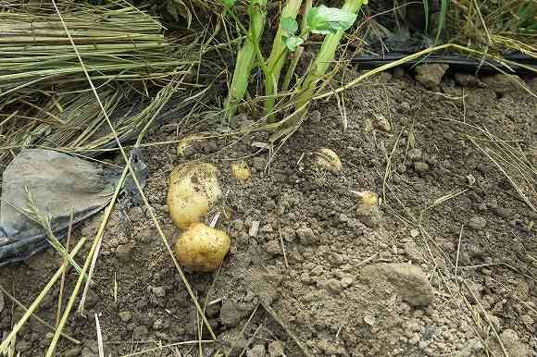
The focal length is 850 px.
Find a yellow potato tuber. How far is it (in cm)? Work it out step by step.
Pixel: (192, 192)
Endpoints: (177, 226), (205, 164)
Apparent size = sqrt((205 - 177)**2 + (226 - 164)**2) = 68 px
Physical size ~ 8.4 cm
Depth = focal length * physical size / apparent size = 850 * 8.4 / 68 = 105.0 cm
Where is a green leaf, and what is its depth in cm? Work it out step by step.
Pixel: (329, 19)
Endpoints: (305, 19), (355, 18)
Apparent size = sqrt((355 - 305)**2 + (19 - 18)**2) = 50 px
Physical size ~ 6.1 cm
Depth = focal length * physical size / apparent size = 850 * 6.1 / 50 = 103.7 cm
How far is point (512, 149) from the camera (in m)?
1.182
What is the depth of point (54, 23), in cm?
113.4
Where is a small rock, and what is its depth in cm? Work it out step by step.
Pixel: (403, 281)
Endpoints: (368, 265), (433, 295)
Apparent size = sqrt((433 - 368)**2 + (295 - 265)**2) = 72 px
Physical size ~ 8.4 cm
Depth = focal length * physical size / apparent size = 850 * 8.4 / 72 = 99.2 cm
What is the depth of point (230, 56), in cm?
120.6
